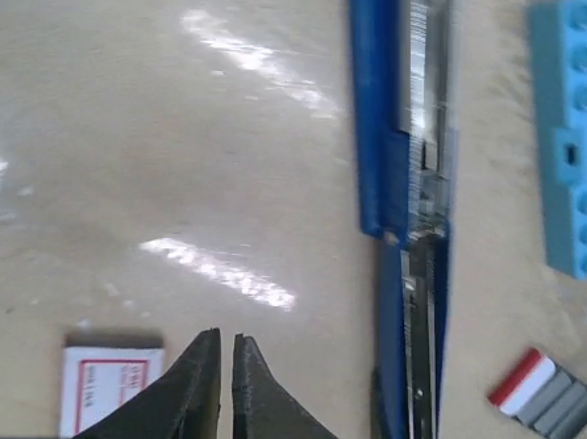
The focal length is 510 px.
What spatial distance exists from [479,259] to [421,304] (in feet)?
0.17

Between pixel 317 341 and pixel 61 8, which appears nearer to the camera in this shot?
pixel 61 8

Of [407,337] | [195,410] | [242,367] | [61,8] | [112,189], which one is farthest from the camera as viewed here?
[407,337]

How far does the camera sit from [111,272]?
0.643ft

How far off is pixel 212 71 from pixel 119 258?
0.259ft

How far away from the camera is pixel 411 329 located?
221mm

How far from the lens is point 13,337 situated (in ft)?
0.62

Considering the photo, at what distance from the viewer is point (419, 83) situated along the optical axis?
0.19 metres

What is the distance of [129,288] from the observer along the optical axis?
200 millimetres

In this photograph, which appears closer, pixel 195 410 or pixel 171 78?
pixel 195 410

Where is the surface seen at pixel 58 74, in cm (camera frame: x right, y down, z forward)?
(-7.9, -4.9, 17.0)

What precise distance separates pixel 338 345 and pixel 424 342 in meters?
0.04

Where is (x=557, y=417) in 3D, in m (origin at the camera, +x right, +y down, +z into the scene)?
(0.153, 0.115, 0.299)

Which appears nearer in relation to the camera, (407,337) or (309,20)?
(309,20)

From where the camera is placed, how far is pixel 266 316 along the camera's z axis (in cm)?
22.5

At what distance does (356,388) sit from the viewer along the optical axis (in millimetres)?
255

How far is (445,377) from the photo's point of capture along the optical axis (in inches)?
10.70

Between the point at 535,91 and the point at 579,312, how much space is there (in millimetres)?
132

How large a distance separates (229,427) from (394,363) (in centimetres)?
8.4

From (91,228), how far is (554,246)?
0.704ft

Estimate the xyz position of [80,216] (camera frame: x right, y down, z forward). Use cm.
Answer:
(-7.9, -0.1, 18.6)

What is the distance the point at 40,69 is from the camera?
6.62 inches

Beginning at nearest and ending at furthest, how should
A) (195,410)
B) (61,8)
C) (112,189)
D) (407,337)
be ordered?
(195,410) < (61,8) < (112,189) < (407,337)
